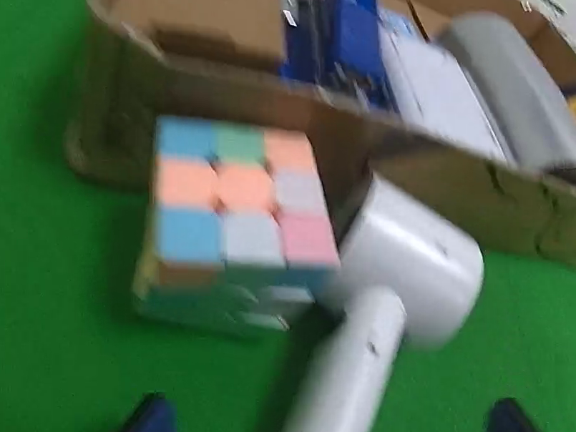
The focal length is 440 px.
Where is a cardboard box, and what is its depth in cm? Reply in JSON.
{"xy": [132, 79], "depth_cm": 13.0}
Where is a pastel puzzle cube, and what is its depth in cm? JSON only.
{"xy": [240, 247], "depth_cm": 12.3}
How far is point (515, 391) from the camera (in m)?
0.21
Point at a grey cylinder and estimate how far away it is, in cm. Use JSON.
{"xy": [530, 111], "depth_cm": 21.4}
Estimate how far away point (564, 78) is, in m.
0.41
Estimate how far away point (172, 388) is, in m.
0.15
